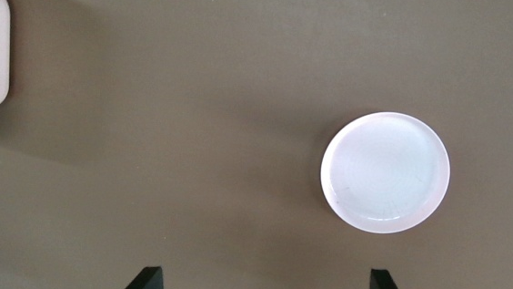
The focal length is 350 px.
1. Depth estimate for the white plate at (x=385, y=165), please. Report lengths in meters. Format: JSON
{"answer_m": 0.526}
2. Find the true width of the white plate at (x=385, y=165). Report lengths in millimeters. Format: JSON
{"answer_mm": 186}
